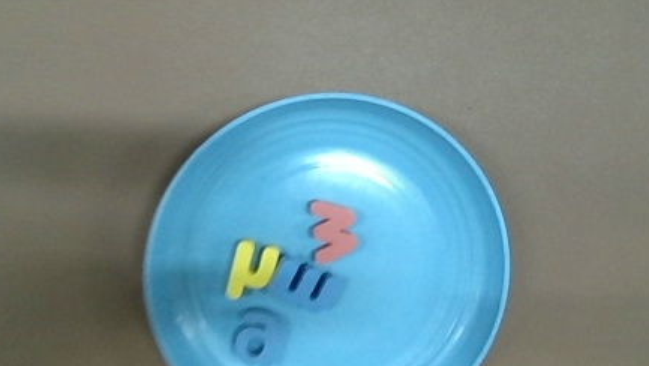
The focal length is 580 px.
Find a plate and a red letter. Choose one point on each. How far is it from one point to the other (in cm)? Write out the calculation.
Plate: pixel (418, 324), depth ≈ 33.7 cm
Red letter: pixel (334, 227), depth ≈ 32.6 cm
Difference across the image ≈ 7.6 cm
Depth difference = 33.7 - 32.6 = 1.1 cm
Straight-line distance = √(difference across the image² + depth difference²) = √(7.6² + 1.1²) = 7.7 cm
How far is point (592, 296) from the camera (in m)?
0.352
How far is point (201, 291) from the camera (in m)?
0.323
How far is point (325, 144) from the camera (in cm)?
31.9
